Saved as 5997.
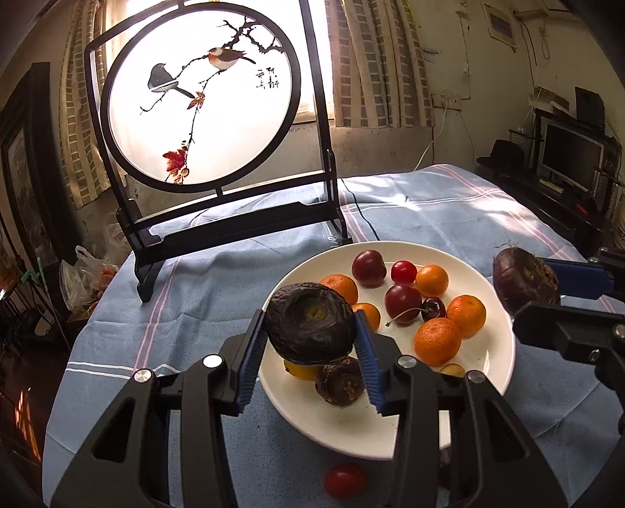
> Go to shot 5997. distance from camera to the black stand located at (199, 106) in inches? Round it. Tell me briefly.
10 in from the camera.
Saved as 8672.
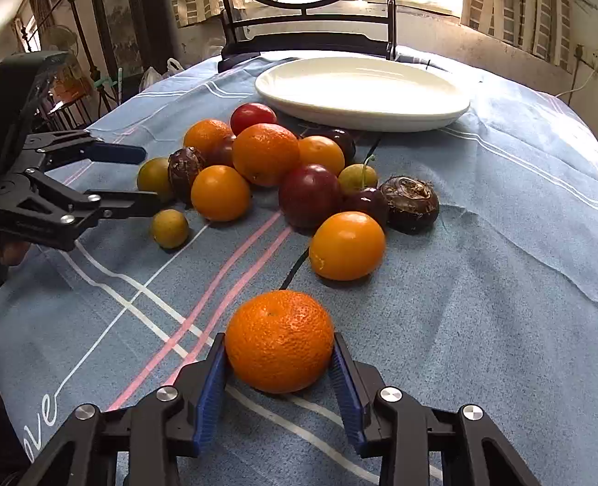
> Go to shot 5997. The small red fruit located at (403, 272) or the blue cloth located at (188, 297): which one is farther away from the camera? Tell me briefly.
The farther one is the blue cloth.
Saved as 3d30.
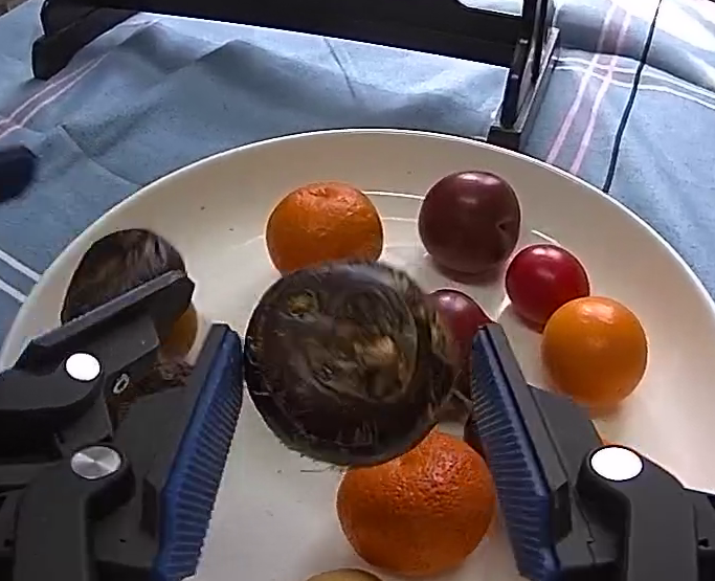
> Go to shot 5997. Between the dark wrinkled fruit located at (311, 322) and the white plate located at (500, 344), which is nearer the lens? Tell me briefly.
That would be the dark wrinkled fruit.
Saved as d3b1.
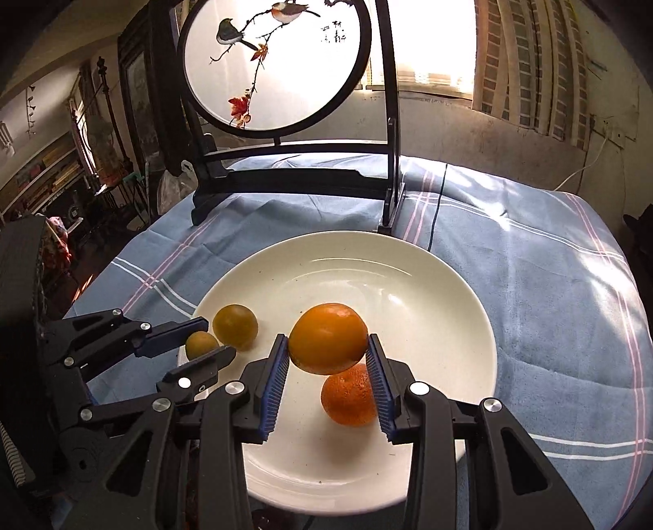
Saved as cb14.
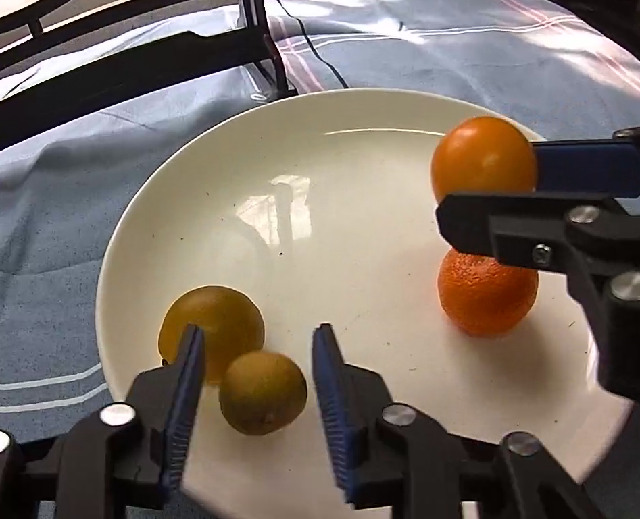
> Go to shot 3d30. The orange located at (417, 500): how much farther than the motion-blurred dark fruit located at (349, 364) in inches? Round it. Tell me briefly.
Approximately 2 in.
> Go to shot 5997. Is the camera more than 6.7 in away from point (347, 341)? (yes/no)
No
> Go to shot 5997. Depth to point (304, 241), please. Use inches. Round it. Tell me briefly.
It's roughly 16 in from the lens.
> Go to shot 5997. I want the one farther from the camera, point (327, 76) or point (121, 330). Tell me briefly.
Point (327, 76), it's more distant.
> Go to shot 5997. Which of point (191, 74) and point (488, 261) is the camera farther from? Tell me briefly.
I'd go with point (488, 261).
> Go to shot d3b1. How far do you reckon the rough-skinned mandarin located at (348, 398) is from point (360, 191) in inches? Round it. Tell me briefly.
Approximately 11 in.
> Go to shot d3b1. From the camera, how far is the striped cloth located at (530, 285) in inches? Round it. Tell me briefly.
It's roughly 9 in from the lens.
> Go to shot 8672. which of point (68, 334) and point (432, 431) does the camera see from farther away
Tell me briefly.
Point (68, 334) is the more distant one.
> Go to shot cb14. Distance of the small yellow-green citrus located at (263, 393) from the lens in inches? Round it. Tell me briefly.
4 in, roughly.
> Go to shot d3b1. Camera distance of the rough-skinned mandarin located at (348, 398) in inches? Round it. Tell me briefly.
It's roughly 6 in from the lens.
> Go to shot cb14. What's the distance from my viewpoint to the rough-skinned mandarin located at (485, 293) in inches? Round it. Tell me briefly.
About 6 in.
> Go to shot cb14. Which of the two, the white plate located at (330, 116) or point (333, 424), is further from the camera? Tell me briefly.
The white plate located at (330, 116).
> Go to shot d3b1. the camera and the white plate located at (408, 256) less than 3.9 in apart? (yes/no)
No
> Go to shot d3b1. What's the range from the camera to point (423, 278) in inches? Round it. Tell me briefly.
Its depth is about 9 in.
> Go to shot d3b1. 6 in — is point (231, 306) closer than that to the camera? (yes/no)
No
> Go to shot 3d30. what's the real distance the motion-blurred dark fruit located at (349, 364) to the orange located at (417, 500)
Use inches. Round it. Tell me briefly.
Approximately 3 in.
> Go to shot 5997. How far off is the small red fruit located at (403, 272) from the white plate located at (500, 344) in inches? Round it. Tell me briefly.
roughly 5 in
